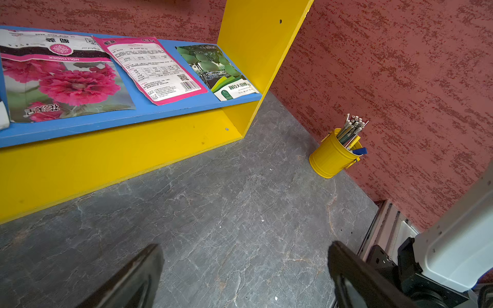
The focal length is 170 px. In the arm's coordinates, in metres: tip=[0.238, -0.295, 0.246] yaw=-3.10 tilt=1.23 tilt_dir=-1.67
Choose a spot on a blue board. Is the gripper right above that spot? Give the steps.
Blue board: at (196, 102)
Where the gripper would land: (187, 293)
Offset right in the image ~ -0.053 m, ignoring height (the point only appears right of the landing spot because of the viewpoint)
Offset up in the image ~ 0.235 m
Image right, in the arm's axes = (cos(yaw), sin(yaw)) = (cos(-3.10), sin(-3.10)) = (-0.999, -0.042)
Image up, in the arm's axes = (-sin(yaw), cos(yaw)) = (0.042, -0.999)
Move = offset right * image right + offset up * image up = -0.053 * (-0.999, -0.042) + 0.235 * (0.042, -0.999) = (0.063, -0.233) m
New position = tip + move = (0.238, -0.295) + (0.063, -0.233) = (0.301, -0.528) m
Length of the move = sqrt(0.063**2 + (-0.233)**2) = 0.241 m
Lined up (within 0.02 m)? 0.241 >= 0.02, so no
